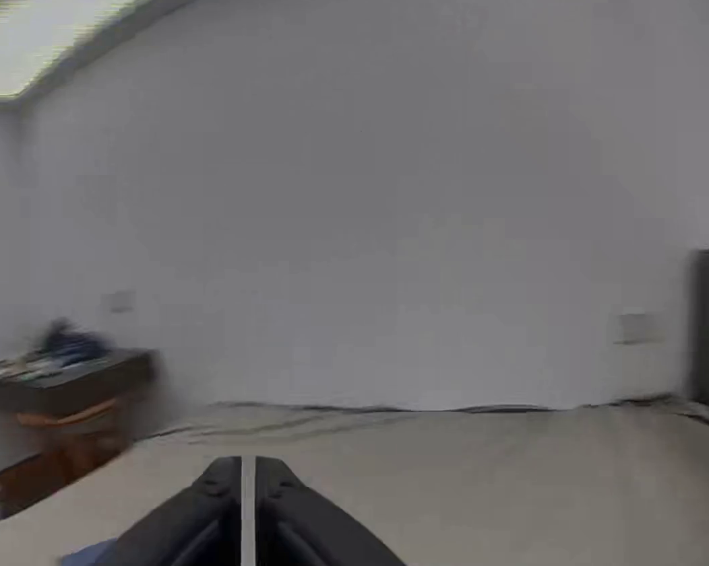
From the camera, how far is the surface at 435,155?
125.0 centimeters

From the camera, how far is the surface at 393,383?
135.6 centimeters

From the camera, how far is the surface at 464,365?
129.6 centimeters

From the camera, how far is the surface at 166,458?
102.0 centimeters

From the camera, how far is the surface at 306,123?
132.2 centimeters

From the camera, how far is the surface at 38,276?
172.2 centimeters

